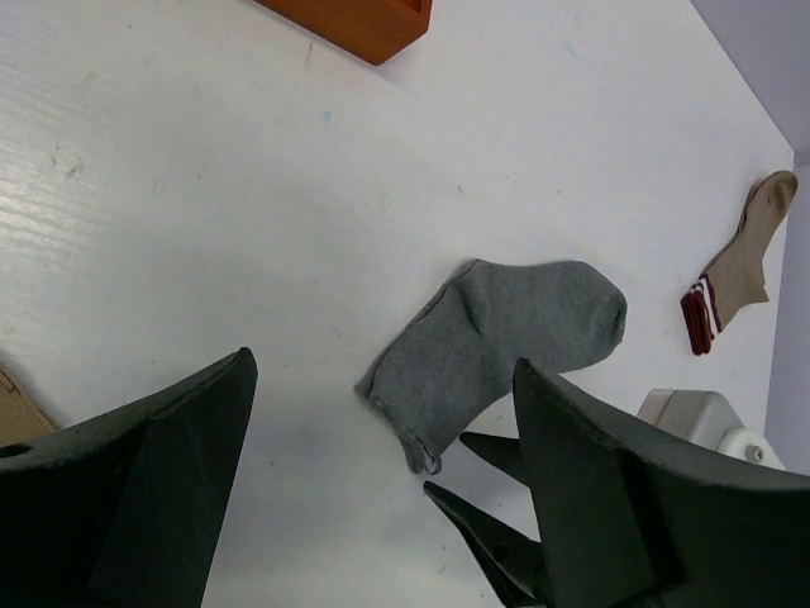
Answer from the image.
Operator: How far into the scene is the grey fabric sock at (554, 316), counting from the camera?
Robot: About 39.1 cm.
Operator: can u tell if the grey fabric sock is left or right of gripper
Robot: That's right.
